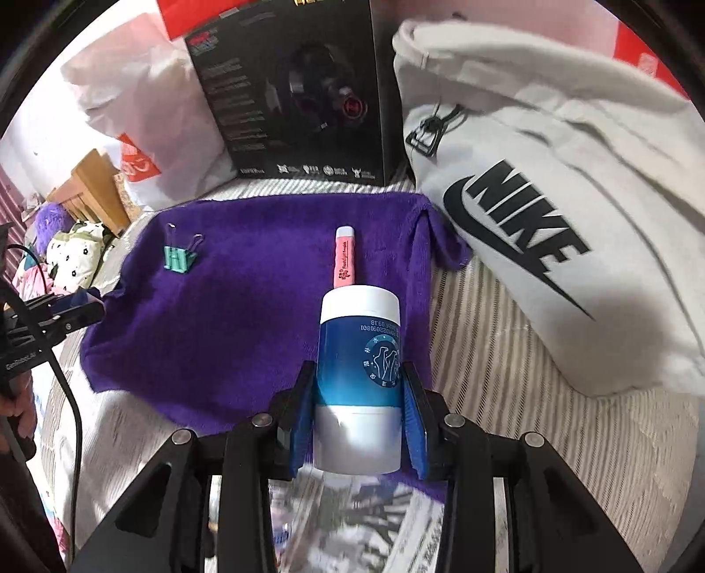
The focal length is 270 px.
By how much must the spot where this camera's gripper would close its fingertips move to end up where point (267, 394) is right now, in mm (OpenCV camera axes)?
(-66, 31, 50)

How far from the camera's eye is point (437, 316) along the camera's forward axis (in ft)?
0.667

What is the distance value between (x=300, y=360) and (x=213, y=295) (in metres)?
0.115

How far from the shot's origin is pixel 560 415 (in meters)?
0.148

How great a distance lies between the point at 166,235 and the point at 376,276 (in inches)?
10.76

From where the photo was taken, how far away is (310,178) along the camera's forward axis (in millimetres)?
307

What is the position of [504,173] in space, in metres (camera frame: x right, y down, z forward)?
(0.095, -0.083, 0.144)

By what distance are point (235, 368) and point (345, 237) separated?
142mm

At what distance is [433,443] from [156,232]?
1.199 ft

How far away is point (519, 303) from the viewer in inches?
7.12

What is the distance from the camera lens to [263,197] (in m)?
0.244

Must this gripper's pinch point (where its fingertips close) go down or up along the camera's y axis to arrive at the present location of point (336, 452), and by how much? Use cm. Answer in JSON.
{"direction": "down", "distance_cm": 2.0}

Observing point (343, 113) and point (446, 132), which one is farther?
point (343, 113)

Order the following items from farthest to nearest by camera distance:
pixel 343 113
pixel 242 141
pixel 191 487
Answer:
pixel 242 141 > pixel 343 113 > pixel 191 487

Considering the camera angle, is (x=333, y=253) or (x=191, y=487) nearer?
(x=191, y=487)

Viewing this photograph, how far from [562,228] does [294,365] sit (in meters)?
0.198

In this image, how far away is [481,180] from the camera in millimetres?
162

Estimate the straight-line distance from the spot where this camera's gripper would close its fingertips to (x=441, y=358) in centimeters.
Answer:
8.2

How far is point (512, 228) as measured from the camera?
0.153 meters

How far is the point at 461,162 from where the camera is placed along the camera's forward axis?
0.175 metres

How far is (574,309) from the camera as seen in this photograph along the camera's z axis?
126 millimetres

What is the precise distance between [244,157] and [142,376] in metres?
0.288

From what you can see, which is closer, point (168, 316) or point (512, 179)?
point (512, 179)

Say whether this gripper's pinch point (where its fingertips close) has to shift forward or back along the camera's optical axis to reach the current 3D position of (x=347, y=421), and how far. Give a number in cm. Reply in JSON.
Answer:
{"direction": "back", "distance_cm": 3.9}

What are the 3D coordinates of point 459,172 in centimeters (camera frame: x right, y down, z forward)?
(7.7, -9.8, 18.0)

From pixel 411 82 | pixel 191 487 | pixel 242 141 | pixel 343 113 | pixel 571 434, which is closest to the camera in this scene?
pixel 191 487

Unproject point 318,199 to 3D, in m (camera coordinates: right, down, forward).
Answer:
(-0.037, -0.092, 0.233)
